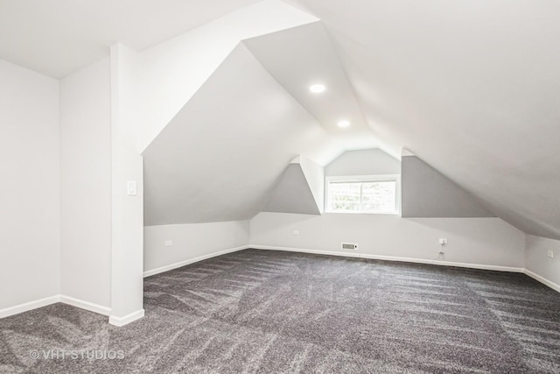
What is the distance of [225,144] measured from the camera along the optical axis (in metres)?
3.52

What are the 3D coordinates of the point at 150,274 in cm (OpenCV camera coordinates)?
(-201, 135, 411)

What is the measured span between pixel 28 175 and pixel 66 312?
4.81 feet

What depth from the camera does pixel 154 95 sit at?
261 cm

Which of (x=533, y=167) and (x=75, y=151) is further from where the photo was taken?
(x=75, y=151)

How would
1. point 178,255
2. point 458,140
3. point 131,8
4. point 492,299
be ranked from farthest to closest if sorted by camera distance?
point 178,255
point 492,299
point 458,140
point 131,8

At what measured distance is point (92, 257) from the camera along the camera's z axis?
273cm

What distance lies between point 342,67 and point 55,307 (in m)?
3.84

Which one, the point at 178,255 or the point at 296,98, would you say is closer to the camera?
the point at 296,98

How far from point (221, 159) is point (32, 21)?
222cm

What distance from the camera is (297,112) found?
3.77m

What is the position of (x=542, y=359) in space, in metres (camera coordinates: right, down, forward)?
(1.98, 1.30, 2.01)

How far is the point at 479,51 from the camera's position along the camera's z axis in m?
1.24

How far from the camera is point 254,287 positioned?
3.63m

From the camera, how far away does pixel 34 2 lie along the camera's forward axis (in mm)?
1833

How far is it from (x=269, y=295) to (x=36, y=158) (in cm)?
302

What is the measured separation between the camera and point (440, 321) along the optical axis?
2641 mm

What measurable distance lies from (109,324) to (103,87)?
7.50ft

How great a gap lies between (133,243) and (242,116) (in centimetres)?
183

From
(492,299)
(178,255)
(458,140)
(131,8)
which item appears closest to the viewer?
(131,8)

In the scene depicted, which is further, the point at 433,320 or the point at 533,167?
the point at 433,320

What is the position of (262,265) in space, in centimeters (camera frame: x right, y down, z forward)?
(-31, 144, 487)

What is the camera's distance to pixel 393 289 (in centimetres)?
362
